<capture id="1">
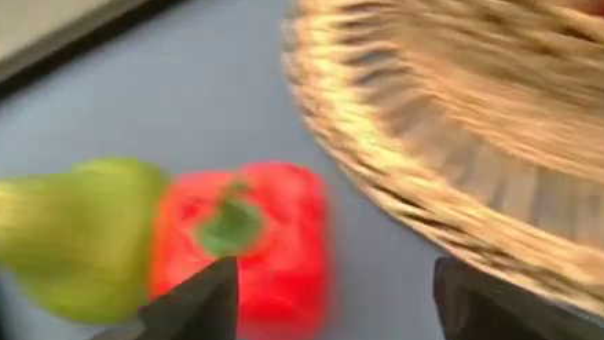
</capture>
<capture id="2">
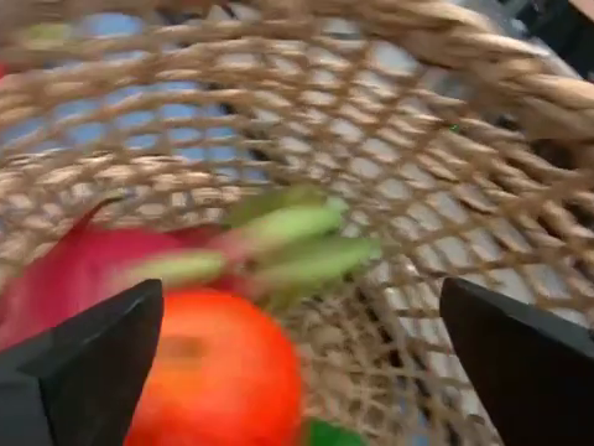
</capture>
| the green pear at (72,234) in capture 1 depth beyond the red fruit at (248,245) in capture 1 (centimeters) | 2.7 |
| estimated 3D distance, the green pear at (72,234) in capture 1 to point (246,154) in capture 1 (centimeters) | 11.2 |
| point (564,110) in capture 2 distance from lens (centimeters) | 13.2 |
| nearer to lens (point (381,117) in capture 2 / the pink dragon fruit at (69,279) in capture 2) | pink dragon fruit at (69,279) in capture 2 |
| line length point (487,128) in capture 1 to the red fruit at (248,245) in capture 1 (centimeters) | 15.6 |
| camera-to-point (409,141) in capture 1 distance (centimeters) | 24.6 |
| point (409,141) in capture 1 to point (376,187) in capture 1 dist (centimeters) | 3.3 |
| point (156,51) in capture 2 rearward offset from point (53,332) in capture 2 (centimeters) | 10.5 |
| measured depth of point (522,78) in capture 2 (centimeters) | 13.3 |
